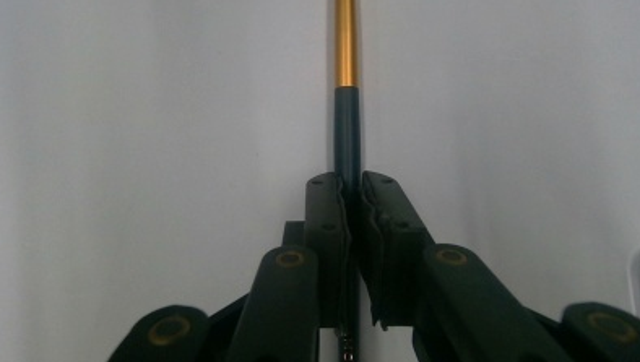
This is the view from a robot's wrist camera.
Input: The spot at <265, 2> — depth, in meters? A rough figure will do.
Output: approx. 0.12 meters
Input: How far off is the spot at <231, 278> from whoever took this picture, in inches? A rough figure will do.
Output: approx. 4 inches
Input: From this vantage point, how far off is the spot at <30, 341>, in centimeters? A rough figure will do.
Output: approx. 12 centimeters
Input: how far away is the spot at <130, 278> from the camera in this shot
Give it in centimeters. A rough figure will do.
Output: approx. 12 centimeters
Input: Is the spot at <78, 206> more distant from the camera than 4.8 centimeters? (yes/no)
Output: yes
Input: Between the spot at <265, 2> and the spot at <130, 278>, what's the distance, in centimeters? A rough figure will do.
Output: approx. 10 centimeters
